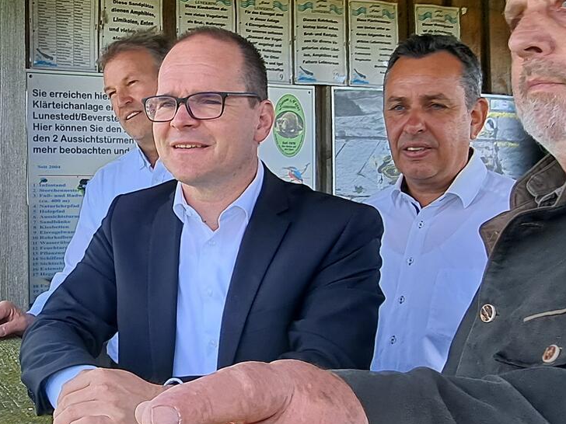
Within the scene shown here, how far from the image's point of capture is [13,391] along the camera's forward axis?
1.35 m

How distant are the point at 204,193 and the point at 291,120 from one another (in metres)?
1.65

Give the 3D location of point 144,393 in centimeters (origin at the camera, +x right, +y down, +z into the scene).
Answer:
(-23, 30, 110)

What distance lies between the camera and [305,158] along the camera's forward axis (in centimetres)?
335

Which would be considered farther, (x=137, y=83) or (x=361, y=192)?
(x=361, y=192)

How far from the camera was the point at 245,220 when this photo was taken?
1.73 m

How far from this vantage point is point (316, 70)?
3.39 meters

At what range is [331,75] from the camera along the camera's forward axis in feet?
11.2

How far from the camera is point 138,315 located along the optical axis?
1.66 m

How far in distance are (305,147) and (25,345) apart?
6.98 ft

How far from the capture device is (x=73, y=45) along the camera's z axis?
291 centimetres

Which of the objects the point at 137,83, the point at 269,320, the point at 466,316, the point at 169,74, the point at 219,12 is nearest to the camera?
the point at 466,316

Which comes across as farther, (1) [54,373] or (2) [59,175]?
(2) [59,175]

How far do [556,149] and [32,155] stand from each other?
218 centimetres

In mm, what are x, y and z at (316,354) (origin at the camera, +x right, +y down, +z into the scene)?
(66, 300, 1434)

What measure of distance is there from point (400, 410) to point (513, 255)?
2.19 ft

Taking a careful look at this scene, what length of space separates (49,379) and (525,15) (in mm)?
1069

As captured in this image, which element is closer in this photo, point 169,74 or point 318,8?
point 169,74

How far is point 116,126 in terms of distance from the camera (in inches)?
115

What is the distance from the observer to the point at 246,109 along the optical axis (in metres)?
1.80

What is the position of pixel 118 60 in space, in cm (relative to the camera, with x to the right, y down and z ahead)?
(-65, -58, 271)

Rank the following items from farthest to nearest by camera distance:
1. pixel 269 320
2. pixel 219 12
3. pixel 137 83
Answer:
pixel 219 12 → pixel 137 83 → pixel 269 320

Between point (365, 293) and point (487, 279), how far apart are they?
0.53 m
